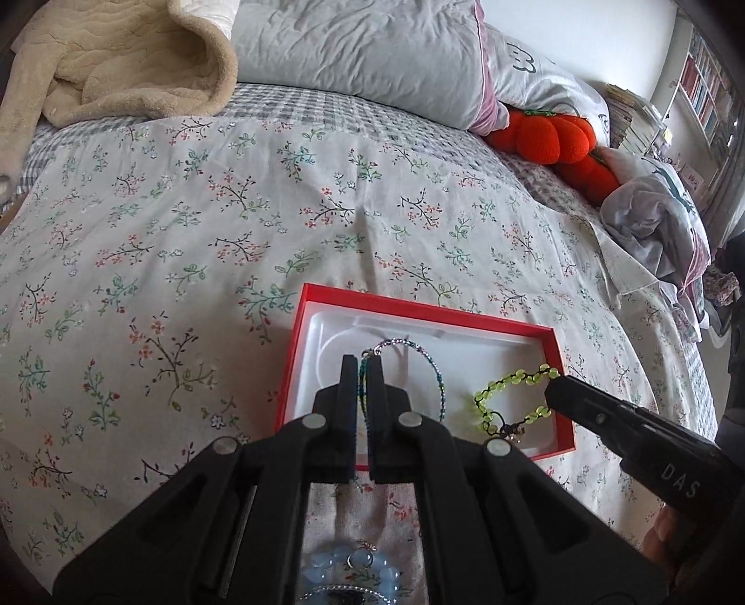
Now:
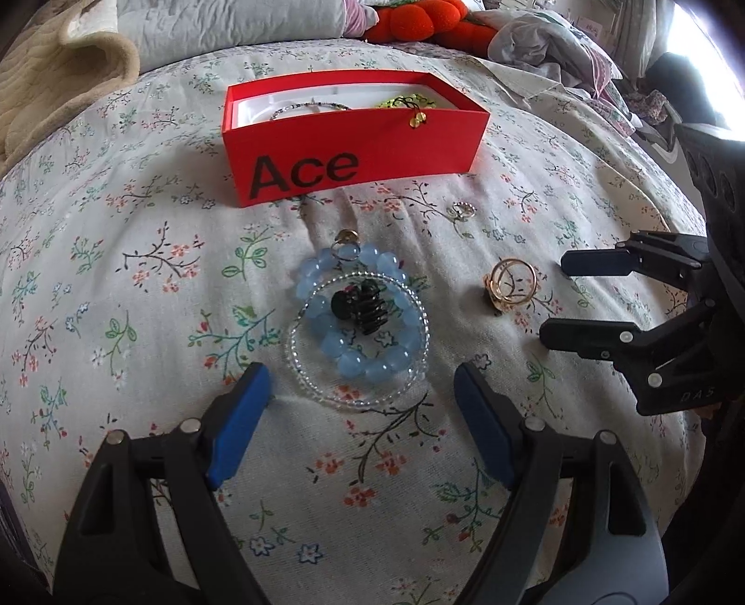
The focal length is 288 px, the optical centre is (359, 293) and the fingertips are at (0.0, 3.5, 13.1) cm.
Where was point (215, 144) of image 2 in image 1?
[272, 323]
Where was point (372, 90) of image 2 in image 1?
[482, 342]
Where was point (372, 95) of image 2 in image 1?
[479, 348]
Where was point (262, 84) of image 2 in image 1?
[351, 297]
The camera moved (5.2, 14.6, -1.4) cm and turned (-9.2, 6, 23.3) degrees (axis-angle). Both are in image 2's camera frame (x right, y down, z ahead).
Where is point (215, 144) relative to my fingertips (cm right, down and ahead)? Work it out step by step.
In image 1: (272, 323)
Lens distortion: too large to triangulate
Depth ≈ 20.1 cm
Right of the camera ≈ -12.4 cm
Down from the camera ≈ -12.9 cm
Offset = (right, down, depth) - fingertips = (-12.4, -12.9, 20.1) - (0.0, 3.5, 13.1) = (-12.4, -16.4, 7.0) cm
If I closed now, would that point be between the fingertips? no
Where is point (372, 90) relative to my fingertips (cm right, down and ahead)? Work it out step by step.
In image 1: (482, 342)
Lens distortion: too large to triangulate
Depth ≈ 19.7 cm
Right of the camera ≈ 1.1 cm
Down from the camera ≈ -17.1 cm
Offset = (right, down, depth) - fingertips = (1.1, -17.1, 19.7) - (0.0, 3.5, 13.1) = (1.1, -20.6, 6.6) cm
If I closed now, would that point be between the fingertips? no
